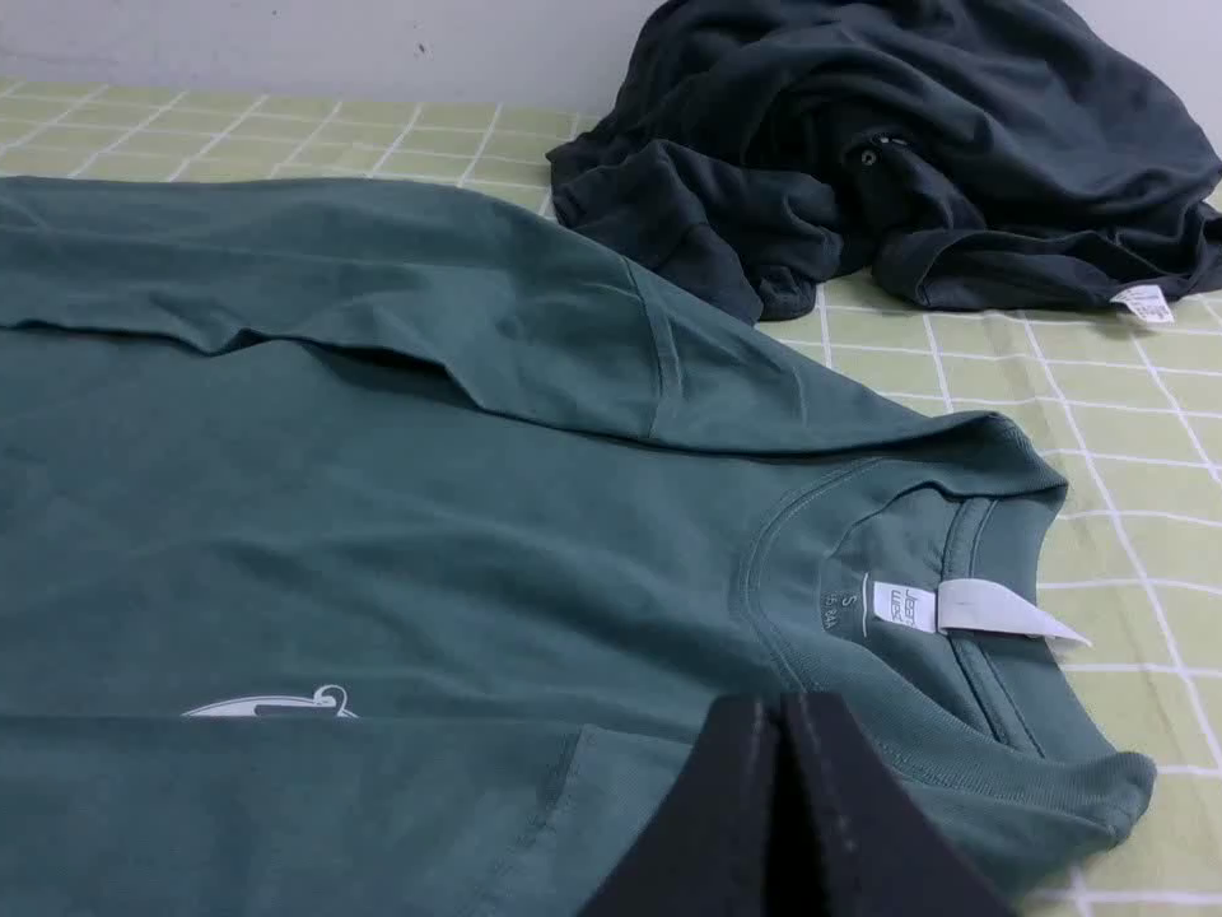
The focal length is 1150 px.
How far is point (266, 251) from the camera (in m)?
0.479
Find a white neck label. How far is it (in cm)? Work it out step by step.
Position in the image: (923, 608)
Edges: (869, 597), (935, 613)
Size in the image = sqrt((935 - 869)^2 + (613 - 597)^2) = 68 px
Real size: about 2.1 cm
Depth = focal length * real size / size in the image = 1150 * 2.1 / 68 = 35.5 cm
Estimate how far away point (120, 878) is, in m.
0.262
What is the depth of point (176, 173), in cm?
60.2
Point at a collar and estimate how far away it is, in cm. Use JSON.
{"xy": [987, 536], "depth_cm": 39.6}
